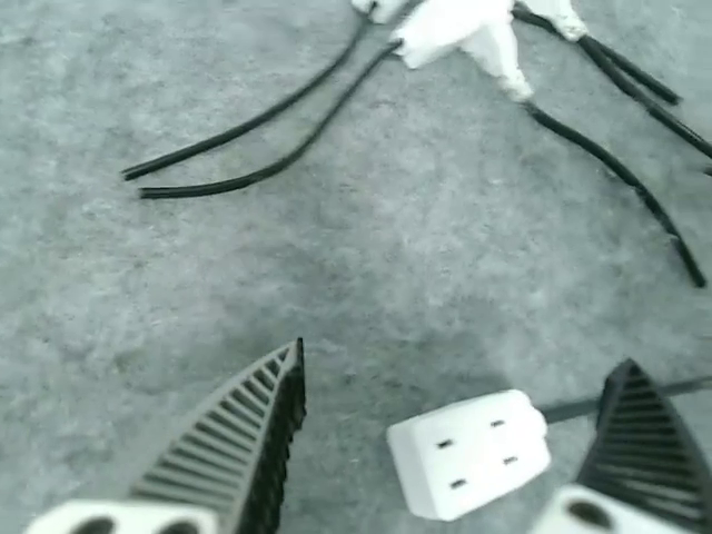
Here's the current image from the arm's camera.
(1) Measure the white outlet socket at (468, 450) to point (421, 454), straight line.
Solution: approximately 0.7 in
(2) What's the depth to point (502, 347)?
Solution: approximately 7.8 in
(3) How far from the camera would you say point (147, 286) is?
Solution: approximately 6.6 in
(4) point (49, 263) or point (615, 444) nearer to camera
Solution: point (615, 444)
(5) How far does point (615, 444) sit from point (159, 485)?
Solution: approximately 3.0 in
